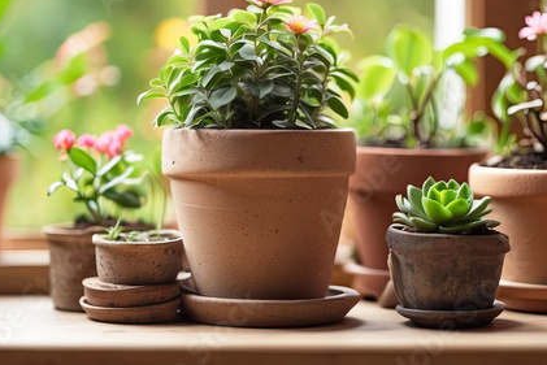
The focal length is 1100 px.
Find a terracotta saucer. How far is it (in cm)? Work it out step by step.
Location: (269, 309)
Edge pixels: (183, 311), (359, 302)
Size in the image = sqrt((359 - 183)**2 + (311 - 302)**2) = 176 px
True size ~ 13.6 cm
Depth = focal length * true size / size in the image = 1100 * 13.6 / 176 = 85.0 cm
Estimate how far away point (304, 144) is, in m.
0.84
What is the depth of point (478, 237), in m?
0.84
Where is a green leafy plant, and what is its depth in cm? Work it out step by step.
Location: (257, 70)
Edge pixels: (138, 99), (343, 55)
Size in the image = sqrt((343 - 138)**2 + (99 - 55)**2) = 210 px
True size ~ 16.7 cm
Depth = focal length * true size / size in the image = 1100 * 16.7 / 210 = 87.5 cm
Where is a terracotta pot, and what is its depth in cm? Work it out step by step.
Location: (259, 208)
Edge pixels: (161, 151), (335, 252)
Size in the image = sqrt((335 - 161)**2 + (252 - 151)**2) = 201 px
True size ~ 15.7 cm
Depth = focal length * true size / size in the image = 1100 * 15.7 / 201 = 85.9 cm
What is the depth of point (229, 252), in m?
0.86
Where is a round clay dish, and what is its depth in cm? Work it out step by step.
Location: (452, 317)
Edge pixels: (396, 312), (503, 311)
Size in the image = sqrt((503 - 396)**2 + (312 - 311)**2) = 107 px
True size ~ 8.1 cm
Depth = focal length * true size / size in the image = 1100 * 8.1 / 107 = 83.3 cm
